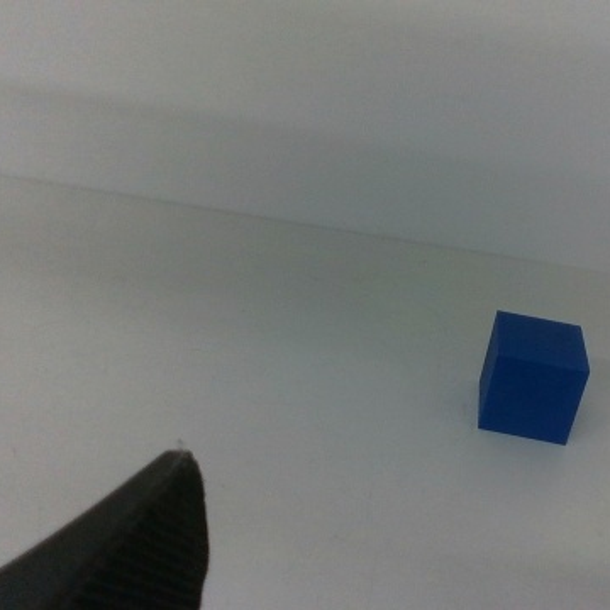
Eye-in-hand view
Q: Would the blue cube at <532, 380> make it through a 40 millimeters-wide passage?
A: No.
